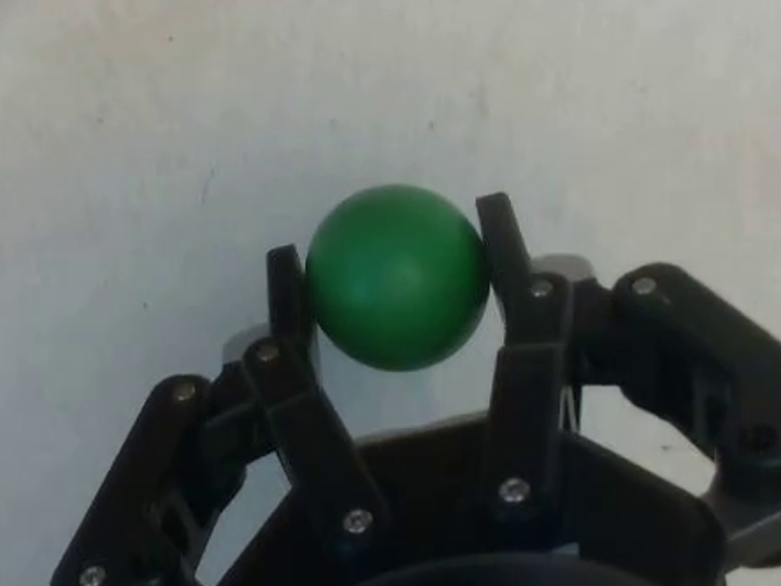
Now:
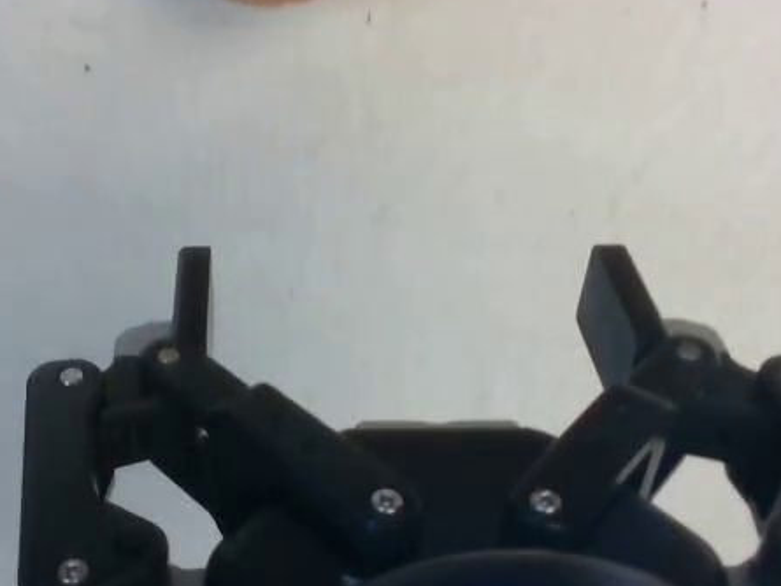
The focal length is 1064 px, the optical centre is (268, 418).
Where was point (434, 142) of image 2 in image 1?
[232, 83]
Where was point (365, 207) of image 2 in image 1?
[186, 184]
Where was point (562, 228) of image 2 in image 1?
[428, 148]
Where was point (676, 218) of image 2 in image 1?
[567, 95]
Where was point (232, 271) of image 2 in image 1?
[71, 297]
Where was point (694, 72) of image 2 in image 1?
out of view
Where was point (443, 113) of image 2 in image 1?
[227, 44]
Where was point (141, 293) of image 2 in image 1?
out of view
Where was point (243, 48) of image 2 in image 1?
out of view
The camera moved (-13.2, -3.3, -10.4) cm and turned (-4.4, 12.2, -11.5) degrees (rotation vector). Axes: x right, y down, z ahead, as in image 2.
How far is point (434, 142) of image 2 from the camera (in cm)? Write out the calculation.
Same point in image 1: (232, 83)
Lens distortion: small
Corrected for the turn = (232, 83) rotated by (4.4, -12.2, 11.5) degrees = (78, -42)
Disparity in x = 78 - 434 = -356 px
Pixels from centre = 78 - 268 = -190 px
Depth = (focal length × move right - pixels from centre × move ahead) / disparity = (1064 × (-13.2) - (-190) × (-10.4)) / (-356) = (-14044.8 - 1976) / (-356) = -16020.8 / (-356) = 45.0 cm
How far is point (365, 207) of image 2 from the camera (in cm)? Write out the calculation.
Same point in image 1: (186, 184)
Lens distortion: small
Corrected for the turn = (186, 184) rotated by (4.4, -12.2, 11.5) degrees = (9, 51)
Disparity in x = 9 - 365 = -356 px
Pixels from centre = 9 - 268 = -259 px
Depth = (focal length × move right - pixels from centre × move ahead) / disparity = (1064 × (-13.2) - (-259) × (-10.4)) / (-356) = (-14044.8 - 2693.6) / (-356) = -16738.4 / (-356) = 47.0 cm
